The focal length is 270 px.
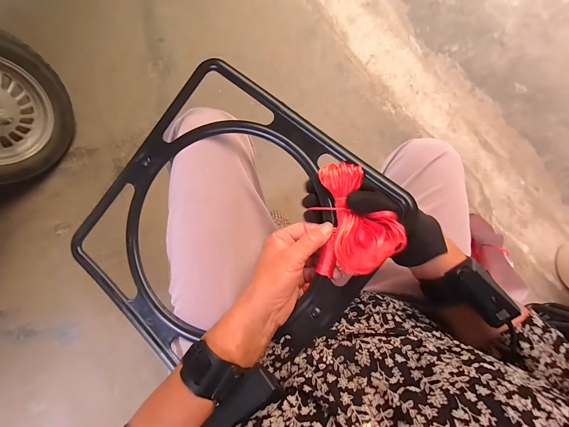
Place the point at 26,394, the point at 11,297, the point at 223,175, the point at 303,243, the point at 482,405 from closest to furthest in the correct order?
the point at 482,405 → the point at 303,243 → the point at 223,175 → the point at 26,394 → the point at 11,297

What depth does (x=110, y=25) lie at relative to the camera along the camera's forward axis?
1.008 metres

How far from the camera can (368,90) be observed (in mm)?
957

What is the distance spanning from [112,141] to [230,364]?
97.4 centimetres

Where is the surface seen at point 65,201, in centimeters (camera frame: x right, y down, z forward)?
(-74.0, -4.1, 89.8)

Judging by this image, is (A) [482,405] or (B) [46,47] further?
(B) [46,47]

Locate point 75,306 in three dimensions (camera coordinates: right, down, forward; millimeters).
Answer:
(-622, 277, 788)

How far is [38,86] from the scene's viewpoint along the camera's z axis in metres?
0.759

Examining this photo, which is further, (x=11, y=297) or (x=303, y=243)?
(x=11, y=297)

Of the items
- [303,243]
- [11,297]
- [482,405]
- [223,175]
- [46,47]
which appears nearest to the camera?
[482,405]

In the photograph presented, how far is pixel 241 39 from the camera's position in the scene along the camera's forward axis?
0.939 m

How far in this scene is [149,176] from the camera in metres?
0.353

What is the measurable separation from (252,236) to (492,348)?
0.298 metres

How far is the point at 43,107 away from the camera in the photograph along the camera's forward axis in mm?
811

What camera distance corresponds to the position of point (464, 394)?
0.178m

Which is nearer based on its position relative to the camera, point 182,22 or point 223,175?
point 223,175

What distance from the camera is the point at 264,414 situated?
0.199 metres

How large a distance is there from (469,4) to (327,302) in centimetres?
141.3

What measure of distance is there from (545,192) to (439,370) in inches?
39.08

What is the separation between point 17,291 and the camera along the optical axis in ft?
2.738

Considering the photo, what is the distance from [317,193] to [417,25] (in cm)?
114.5

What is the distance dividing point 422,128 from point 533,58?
20.22 inches

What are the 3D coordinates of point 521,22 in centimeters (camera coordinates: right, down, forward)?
(93.8, -75.4, 104.8)
